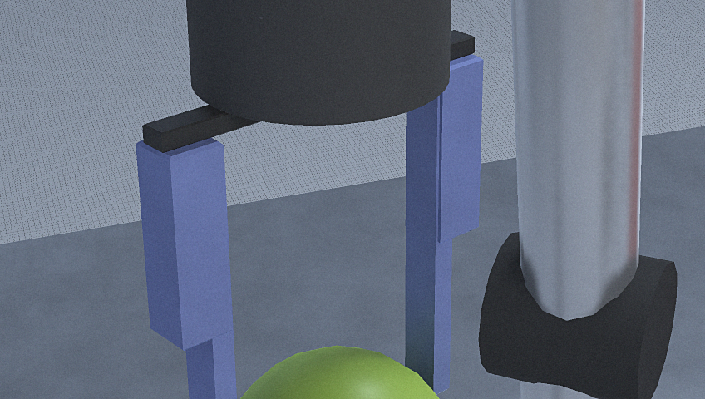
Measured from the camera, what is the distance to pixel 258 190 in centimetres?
263.9

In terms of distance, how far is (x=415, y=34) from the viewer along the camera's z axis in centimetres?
40.4

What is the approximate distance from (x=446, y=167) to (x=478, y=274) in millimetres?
717

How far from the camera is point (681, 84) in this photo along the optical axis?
9.723 ft

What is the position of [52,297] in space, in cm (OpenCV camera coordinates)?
(-23.6, 7.7, 117.7)

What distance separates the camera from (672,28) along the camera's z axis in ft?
10.53

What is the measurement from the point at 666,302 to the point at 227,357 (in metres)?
0.39

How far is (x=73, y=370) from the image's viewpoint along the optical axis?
3.573ft

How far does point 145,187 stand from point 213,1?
5.5 cm

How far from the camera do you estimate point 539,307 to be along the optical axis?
75.6 cm

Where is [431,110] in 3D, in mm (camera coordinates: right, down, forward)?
(25, -28, 467)

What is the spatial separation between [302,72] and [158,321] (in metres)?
0.09

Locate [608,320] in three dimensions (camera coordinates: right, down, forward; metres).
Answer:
(0.128, 0.060, 0.743)

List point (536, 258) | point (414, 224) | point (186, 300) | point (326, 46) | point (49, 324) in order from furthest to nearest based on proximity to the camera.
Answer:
point (49, 324) > point (536, 258) > point (414, 224) > point (186, 300) > point (326, 46)

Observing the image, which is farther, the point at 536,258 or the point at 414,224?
the point at 536,258

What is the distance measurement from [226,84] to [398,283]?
0.78 metres

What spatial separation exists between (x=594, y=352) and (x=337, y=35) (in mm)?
394

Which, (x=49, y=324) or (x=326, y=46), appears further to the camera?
(x=49, y=324)

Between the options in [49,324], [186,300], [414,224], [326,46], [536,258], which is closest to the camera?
[326,46]

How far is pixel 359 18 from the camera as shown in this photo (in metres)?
0.39

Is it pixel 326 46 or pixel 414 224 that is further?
pixel 414 224

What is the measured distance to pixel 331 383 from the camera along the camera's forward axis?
1.529ft

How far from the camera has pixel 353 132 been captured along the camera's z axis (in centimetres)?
282.7
